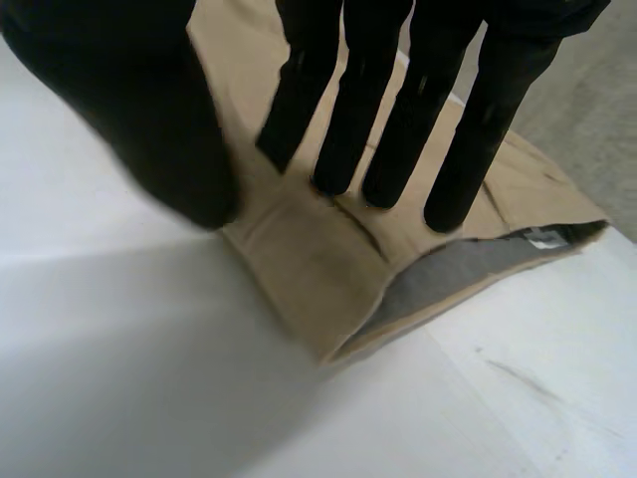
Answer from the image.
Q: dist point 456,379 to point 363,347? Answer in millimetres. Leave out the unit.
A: 45
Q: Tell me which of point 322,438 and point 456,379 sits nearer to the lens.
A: point 322,438
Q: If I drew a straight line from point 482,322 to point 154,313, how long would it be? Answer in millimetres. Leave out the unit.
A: 158
